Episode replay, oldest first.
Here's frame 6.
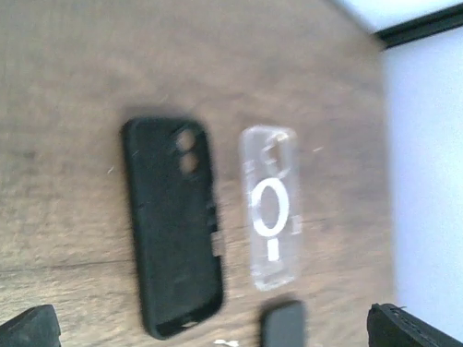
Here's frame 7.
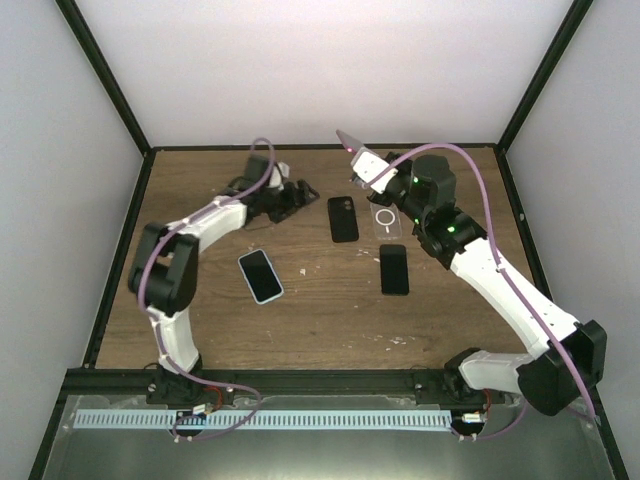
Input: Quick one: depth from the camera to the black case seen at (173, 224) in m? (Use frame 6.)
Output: Around 0.263 meters.
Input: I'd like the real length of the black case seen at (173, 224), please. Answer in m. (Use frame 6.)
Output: Around 0.154 meters.
